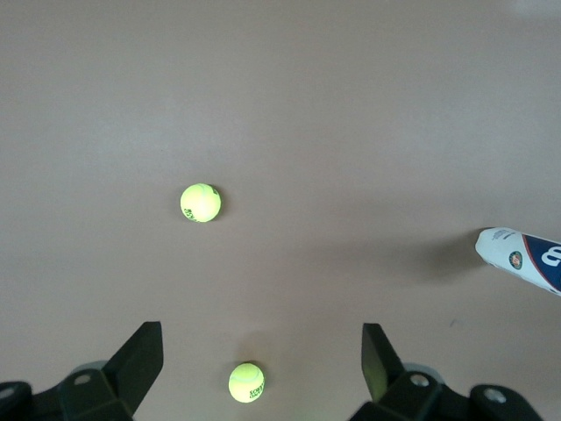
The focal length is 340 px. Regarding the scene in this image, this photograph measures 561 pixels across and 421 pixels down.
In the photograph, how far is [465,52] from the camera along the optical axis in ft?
1.978

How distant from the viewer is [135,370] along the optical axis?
0.414 feet

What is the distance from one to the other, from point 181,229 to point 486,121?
59.9 centimetres

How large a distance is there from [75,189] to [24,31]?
278mm

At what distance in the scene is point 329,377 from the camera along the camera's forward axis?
68.9 cm

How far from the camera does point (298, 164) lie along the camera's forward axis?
62.5cm

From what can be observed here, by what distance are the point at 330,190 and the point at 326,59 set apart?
23.3cm

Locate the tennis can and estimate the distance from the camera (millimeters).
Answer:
(523, 260), 523 millimeters

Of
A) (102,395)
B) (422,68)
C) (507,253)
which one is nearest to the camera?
(102,395)

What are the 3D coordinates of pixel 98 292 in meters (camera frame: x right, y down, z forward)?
(-0.357, 0.151, 0.652)

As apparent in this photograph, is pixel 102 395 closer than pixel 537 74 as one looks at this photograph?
Yes

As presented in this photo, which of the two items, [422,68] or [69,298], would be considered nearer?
[422,68]

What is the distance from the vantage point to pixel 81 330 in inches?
26.05

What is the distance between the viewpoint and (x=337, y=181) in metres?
0.631

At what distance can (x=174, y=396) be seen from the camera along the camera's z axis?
0.689 metres

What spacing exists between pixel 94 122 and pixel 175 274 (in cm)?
31.3

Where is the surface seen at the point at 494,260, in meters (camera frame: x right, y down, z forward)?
(0.375, 0.081, 0.597)

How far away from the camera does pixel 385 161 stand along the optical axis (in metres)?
0.628
